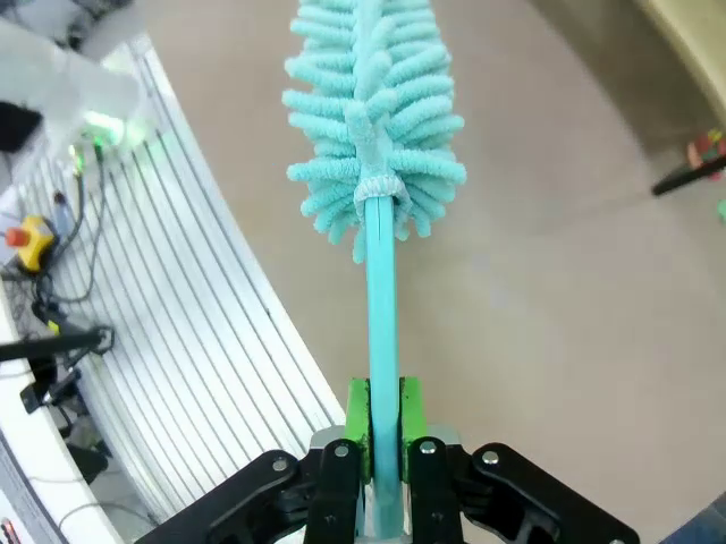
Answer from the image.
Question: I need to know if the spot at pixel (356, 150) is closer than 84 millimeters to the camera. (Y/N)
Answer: N

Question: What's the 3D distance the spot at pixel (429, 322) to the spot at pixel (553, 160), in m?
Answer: Approx. 0.196 meters

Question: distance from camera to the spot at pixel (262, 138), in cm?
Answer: Approx. 43.0 centimeters

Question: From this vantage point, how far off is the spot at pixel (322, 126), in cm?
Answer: Approx. 13.5 centimeters

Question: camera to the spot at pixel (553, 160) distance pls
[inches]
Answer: Approx. 13.7 inches

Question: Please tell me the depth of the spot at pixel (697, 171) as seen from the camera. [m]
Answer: Approx. 0.300 meters

